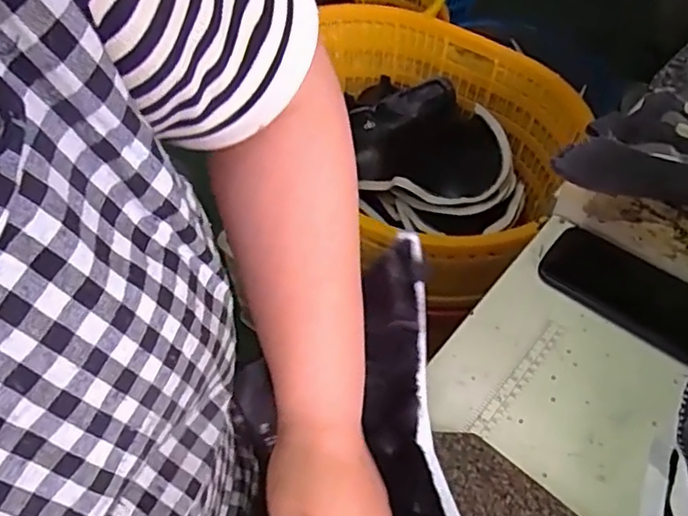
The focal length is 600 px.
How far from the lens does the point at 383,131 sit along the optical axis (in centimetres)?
104.2

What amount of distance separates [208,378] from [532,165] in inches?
35.85

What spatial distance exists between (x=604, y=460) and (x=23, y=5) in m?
0.485

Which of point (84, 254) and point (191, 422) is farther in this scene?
point (191, 422)

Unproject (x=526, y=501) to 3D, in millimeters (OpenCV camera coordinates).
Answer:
(135, 181, 439)

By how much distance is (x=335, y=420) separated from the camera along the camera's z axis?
33.9 cm

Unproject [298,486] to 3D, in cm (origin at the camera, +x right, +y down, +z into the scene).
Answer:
(-2.3, 11.7, 31.4)

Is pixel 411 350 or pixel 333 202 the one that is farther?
pixel 411 350

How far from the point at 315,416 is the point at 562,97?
32.51 inches

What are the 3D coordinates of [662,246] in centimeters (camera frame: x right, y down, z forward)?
(31.3, -1.1, 56.8)

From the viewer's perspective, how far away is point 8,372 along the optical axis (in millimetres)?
185

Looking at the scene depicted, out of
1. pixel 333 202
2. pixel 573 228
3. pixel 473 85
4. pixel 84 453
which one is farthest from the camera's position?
pixel 473 85

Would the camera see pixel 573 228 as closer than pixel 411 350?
No

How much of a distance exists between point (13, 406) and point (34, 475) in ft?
0.086

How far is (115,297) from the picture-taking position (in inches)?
7.92

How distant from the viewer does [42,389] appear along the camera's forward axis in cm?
19.1

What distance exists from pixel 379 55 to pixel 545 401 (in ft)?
2.724

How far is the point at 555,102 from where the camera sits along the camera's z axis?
3.254ft

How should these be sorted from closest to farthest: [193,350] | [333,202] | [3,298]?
[3,298] < [193,350] < [333,202]

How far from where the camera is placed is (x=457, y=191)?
0.988m

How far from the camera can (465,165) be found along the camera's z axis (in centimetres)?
100.5

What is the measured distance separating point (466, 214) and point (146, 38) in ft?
2.684

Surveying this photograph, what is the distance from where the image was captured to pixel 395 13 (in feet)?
3.634
